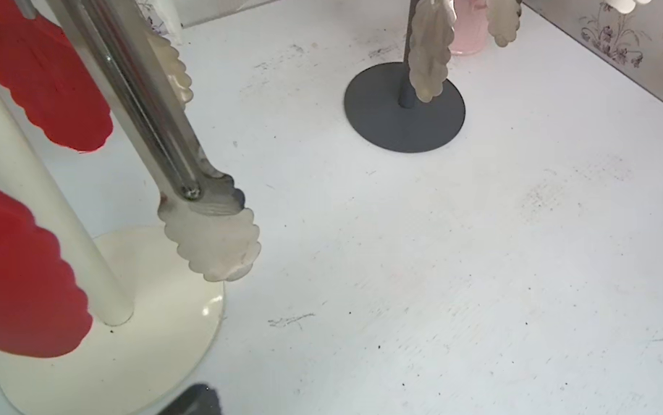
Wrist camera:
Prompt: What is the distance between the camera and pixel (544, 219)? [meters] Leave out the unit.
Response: 0.466

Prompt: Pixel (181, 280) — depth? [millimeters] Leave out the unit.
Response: 438

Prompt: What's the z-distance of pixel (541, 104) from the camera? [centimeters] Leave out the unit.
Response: 56.0

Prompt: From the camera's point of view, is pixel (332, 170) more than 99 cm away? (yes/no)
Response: no

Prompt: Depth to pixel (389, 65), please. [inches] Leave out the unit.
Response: 23.1

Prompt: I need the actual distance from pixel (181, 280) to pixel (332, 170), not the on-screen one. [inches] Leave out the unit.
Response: 6.2

